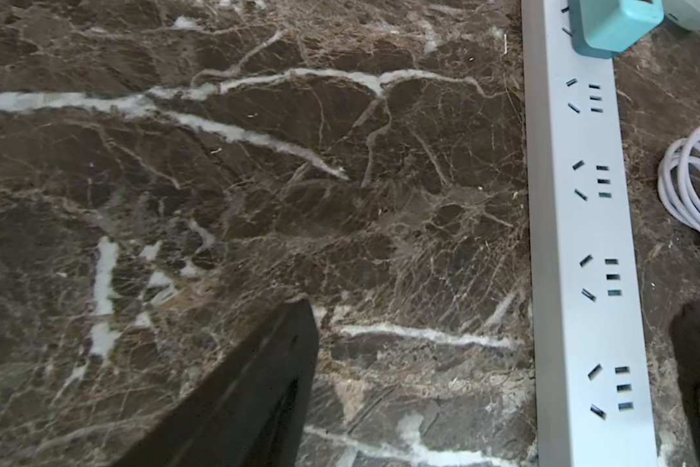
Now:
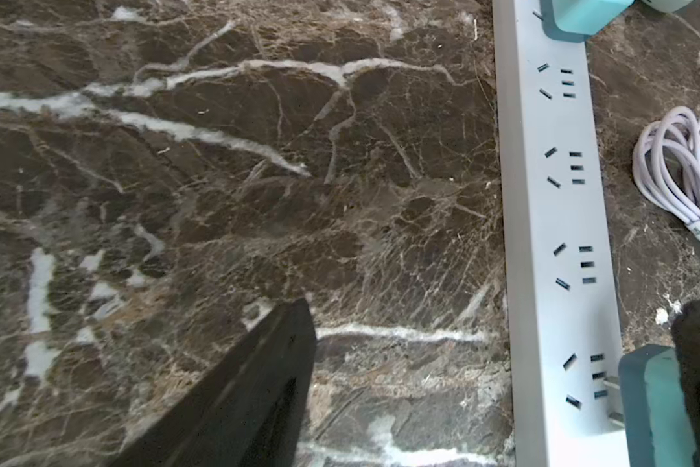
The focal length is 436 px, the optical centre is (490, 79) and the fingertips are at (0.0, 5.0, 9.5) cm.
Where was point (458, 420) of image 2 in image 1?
[483, 424]
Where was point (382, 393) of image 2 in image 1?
[411, 392]
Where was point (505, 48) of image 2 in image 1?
[534, 63]
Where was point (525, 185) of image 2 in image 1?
[553, 196]
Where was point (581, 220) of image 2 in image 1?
[607, 233]
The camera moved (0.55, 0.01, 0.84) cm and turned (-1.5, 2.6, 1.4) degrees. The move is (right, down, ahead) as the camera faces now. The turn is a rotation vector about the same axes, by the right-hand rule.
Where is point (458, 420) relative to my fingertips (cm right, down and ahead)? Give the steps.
Same point in image 1: (483, 424)
Lens distortion: small
Corrected for the turn = (483, 424) rotated by (1.5, -2.6, -1.4) degrees = (472, 407)
Shift in x = 472 - 458 = 14 px
Pixels from centre = 472 - 490 = -18 px
Depth = (focal length × move right - pixels from centre × move ahead) / shift = (436 × 0.55 - (-18) × 0.84) / 14 = (239.8 - (-15.12)) / 14 = 254.92 / 14 = 18.2 cm
Right of the camera ≈ -1.3 cm
Down from the camera ≈ 13.3 cm
Offset = (right, down, depth) - fingertips = (-1.3, 13.3, 18.2) - (0.0, 5.0, 9.5) = (-1.3, 8.3, 8.7) cm
Would closing now pinch that exact spot? no
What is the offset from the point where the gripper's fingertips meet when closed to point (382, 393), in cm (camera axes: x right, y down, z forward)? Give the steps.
Same point in image 1: (411, 392)
Lens distortion: small
Corrected for the turn = (411, 392) rotated by (1.5, -2.6, -1.4) degrees = (400, 380)
Shift in x = 400 - 382 = 18 px
Pixels from centre = 400 - 490 = -90 px
Depth = (focal length × move right - pixels from centre × move ahead) / shift = (436 × 0.55 - (-90) × 0.84) / 18 = (239.8 - (-75.6)) / 18 = 315.4 / 18 = 17.5 cm
Right of the camera ≈ -4.4 cm
Down from the camera ≈ 11.8 cm
Offset = (right, down, depth) - fingertips = (-4.4, 11.8, 17.5) - (0.0, 5.0, 9.5) = (-4.4, 6.8, 8.0) cm
Would closing now pinch that exact spot? no
